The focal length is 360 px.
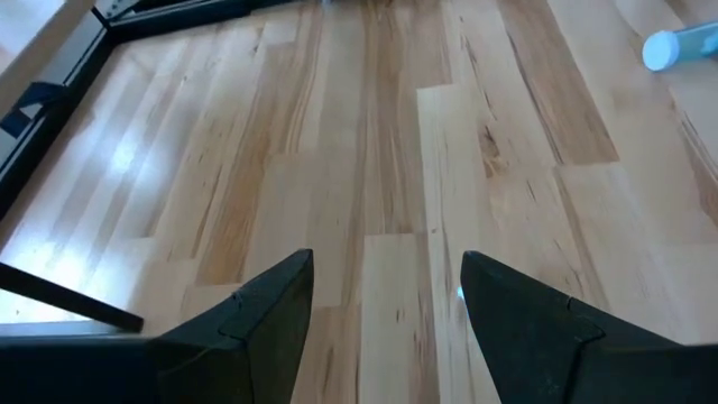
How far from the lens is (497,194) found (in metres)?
0.248

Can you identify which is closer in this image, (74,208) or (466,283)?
(466,283)

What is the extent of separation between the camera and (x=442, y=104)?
30.5 cm

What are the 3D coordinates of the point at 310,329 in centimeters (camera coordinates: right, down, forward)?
(-3.2, 7.7, 22.5)

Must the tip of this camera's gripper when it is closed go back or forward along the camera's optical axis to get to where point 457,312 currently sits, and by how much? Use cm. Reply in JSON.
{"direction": "forward", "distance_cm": 10.2}

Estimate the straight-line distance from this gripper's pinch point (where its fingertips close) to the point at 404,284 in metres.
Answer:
0.124

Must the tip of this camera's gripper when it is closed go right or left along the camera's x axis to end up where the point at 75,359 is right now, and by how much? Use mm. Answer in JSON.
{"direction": "left", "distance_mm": 37}

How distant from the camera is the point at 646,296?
194 millimetres

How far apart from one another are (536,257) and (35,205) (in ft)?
1.454

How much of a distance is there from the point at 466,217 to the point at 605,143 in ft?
0.369

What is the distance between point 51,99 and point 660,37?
0.596 m

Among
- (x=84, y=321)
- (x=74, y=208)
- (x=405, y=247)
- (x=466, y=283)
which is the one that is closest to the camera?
(x=466, y=283)

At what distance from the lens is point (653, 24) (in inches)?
11.91

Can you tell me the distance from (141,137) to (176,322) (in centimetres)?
21.9

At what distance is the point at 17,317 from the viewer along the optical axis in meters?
0.280

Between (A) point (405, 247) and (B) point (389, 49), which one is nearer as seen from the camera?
(A) point (405, 247)

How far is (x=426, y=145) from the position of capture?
28.5 cm

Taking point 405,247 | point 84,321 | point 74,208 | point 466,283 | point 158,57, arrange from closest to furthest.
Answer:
point 466,283 < point 405,247 < point 84,321 < point 74,208 < point 158,57

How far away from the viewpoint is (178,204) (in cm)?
30.9

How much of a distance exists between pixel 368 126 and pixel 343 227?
0.098 m

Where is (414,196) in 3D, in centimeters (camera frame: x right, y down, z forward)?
(3.8, -0.6, 26.2)

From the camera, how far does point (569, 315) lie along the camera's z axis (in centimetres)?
6.7

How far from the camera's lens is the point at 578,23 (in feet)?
1.062

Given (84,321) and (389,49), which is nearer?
(84,321)

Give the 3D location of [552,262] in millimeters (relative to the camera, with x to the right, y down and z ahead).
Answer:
(114, 34, 216)

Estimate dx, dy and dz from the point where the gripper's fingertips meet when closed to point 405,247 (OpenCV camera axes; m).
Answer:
(0.019, 0.009, 0.132)

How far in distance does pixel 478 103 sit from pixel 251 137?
202 mm
